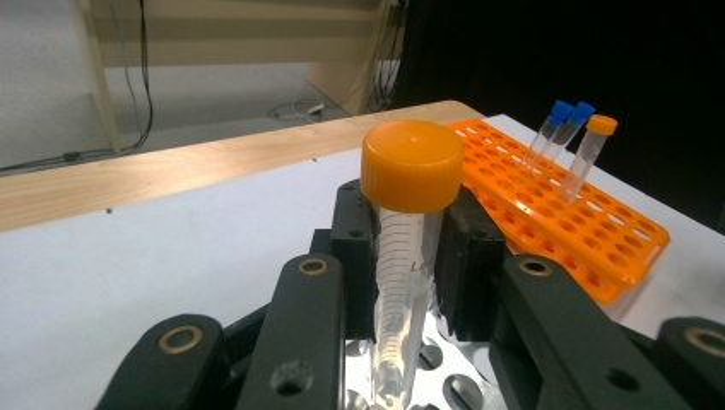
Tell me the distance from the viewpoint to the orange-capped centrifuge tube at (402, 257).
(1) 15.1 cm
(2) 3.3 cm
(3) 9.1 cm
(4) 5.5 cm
3
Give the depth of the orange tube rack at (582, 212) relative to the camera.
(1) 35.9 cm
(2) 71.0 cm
1
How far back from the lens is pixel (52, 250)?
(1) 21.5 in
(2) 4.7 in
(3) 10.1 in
3
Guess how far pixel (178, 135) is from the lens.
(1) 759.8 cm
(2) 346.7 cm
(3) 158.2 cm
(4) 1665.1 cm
3
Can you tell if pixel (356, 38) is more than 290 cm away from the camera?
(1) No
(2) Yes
1
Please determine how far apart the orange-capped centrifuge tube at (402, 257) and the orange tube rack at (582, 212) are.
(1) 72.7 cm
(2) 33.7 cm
2
